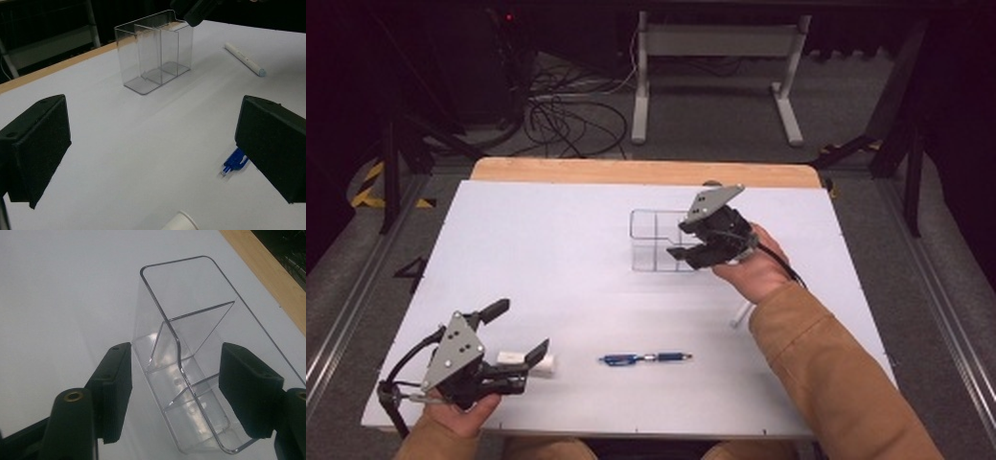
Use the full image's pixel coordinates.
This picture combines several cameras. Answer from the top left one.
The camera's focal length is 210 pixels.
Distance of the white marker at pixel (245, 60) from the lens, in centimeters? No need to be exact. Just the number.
40
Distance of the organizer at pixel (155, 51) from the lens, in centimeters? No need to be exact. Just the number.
32
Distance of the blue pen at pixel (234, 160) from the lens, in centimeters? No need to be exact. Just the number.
22
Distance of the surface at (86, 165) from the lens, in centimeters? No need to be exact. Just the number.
24
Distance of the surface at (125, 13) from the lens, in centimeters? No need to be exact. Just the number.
258
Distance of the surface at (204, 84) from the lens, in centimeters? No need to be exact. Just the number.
36
